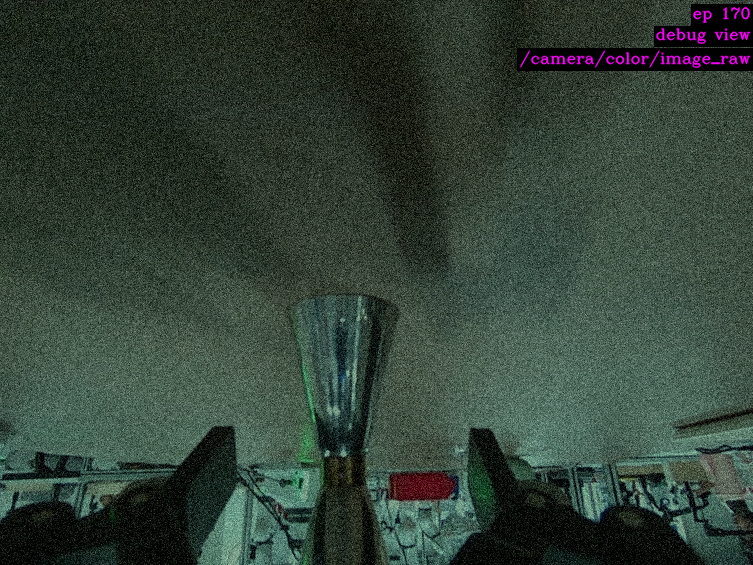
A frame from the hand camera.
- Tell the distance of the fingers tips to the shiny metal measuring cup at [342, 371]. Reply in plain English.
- Estimated at 37 mm.
